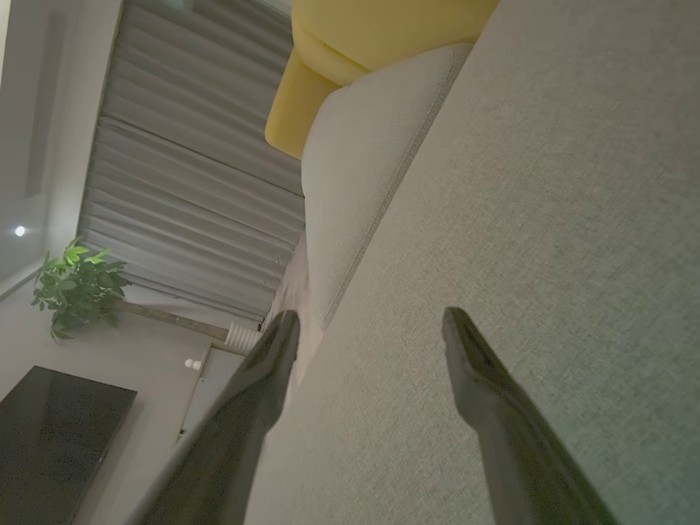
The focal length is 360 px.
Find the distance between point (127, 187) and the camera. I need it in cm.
approximately 360 cm
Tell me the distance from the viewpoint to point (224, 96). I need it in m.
approximately 3.45 m
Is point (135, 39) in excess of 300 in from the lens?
no
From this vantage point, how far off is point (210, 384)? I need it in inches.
approximately 109 in
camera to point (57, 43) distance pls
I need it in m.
approximately 2.94 m
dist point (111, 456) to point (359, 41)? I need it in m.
approximately 2.81 m
